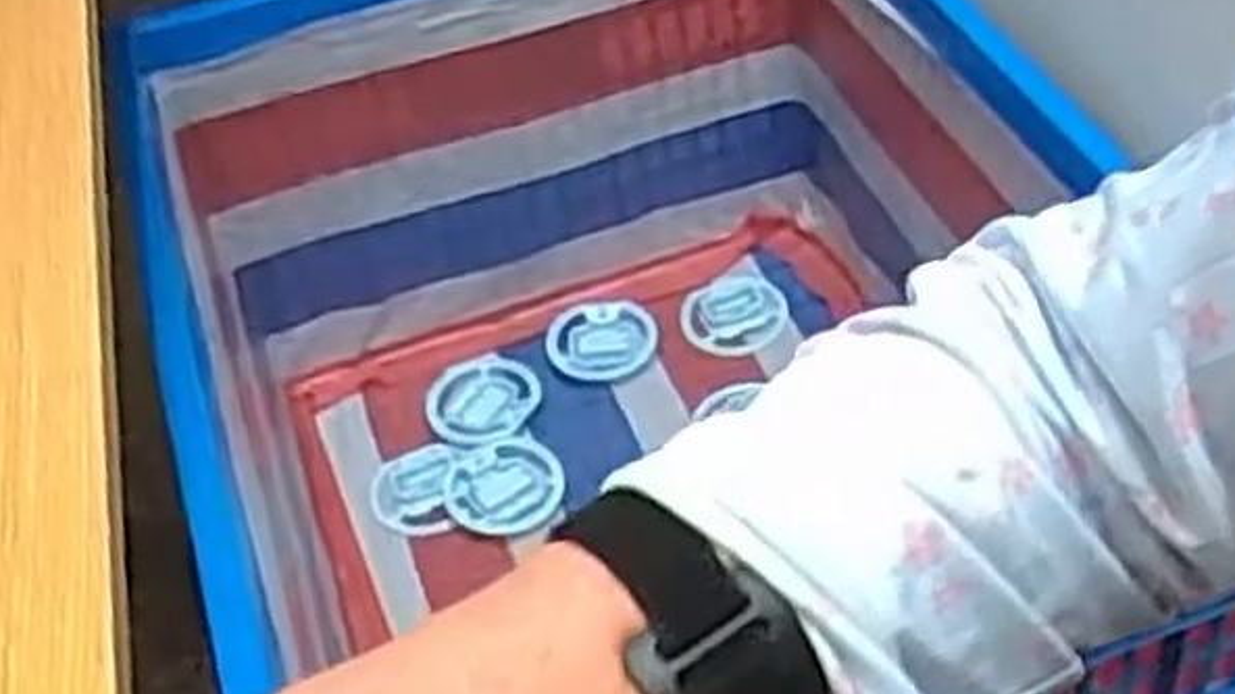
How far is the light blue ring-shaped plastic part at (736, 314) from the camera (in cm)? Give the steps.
Opposite edges: (678, 318), (791, 319)
Physical span ≈ 11.0 cm
Span in the image = √((791 − 678)² + (319 − 318)²) = 113 px
Focal length ≈ 1540 px
Depth = focal length × physical span / span in the image = 1540 × 11.0 / 113 = 149.9 cm
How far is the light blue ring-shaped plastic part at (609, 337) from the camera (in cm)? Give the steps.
Opposite edges: (545, 342), (658, 342)
Physical span ≈ 10.9 cm
Span in the image = 658 − 545 = 113 px
Depth = focal length × physical span / span in the image = 1540 × 10.9 / 113 = 148.5 cm
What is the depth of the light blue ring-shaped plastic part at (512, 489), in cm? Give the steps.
Opposite edges: (444, 489), (565, 489)
Physical span ≈ 10.9 cm
Span in the image = 565 − 444 = 121 px
Depth = focal length × physical span / span in the image = 1540 × 10.9 / 121 = 138.7 cm
